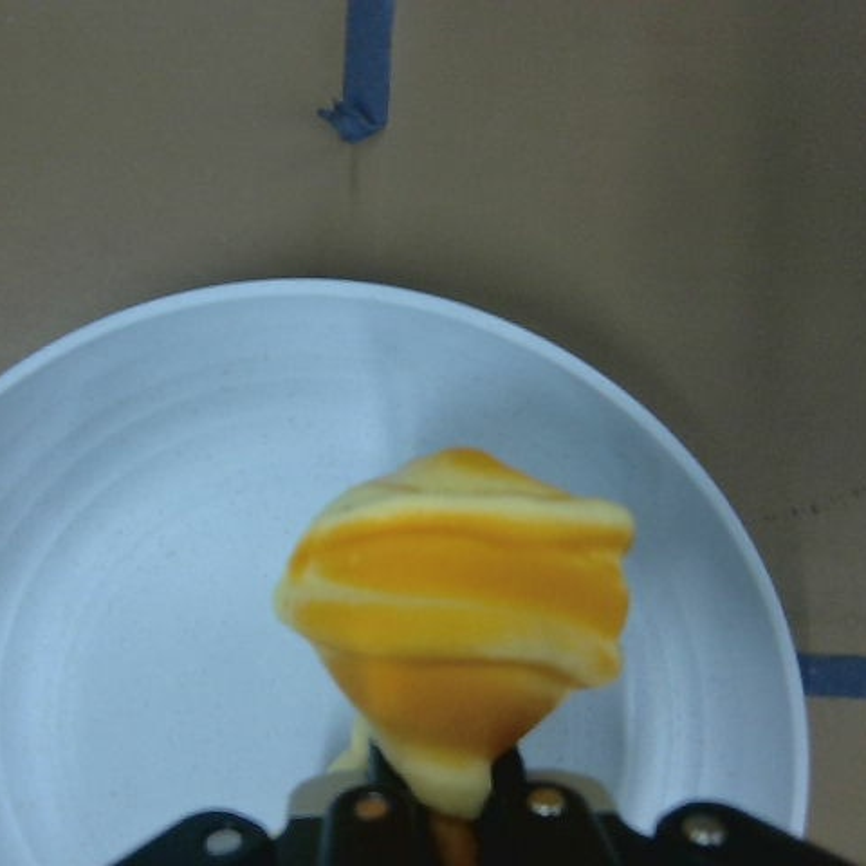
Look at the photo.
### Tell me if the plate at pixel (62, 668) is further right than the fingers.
No

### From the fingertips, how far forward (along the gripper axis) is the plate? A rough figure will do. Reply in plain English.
34 millimetres along the approach axis.

